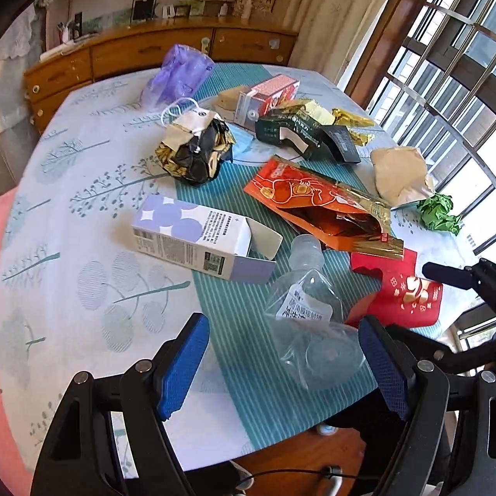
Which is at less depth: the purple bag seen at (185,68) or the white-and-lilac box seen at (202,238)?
white-and-lilac box
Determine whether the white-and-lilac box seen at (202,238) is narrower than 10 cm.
Yes
